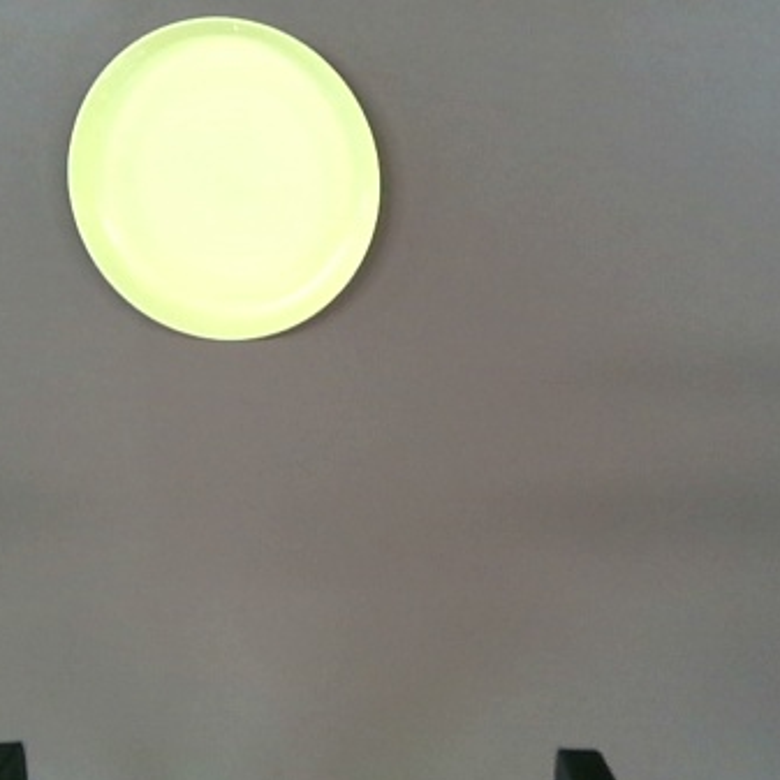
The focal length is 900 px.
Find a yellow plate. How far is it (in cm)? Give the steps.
Location: (223, 165)
Edges: (223, 19), (223, 339)
Size in pixels = 339 - 19 = 320 px
True size ~ 18.5 cm
Distance = focal length * true size / size in pixels = 900 * 18.5 / 320 = 52.0 cm
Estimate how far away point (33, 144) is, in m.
0.54
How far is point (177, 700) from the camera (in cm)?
67.2
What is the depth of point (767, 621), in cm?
64.2
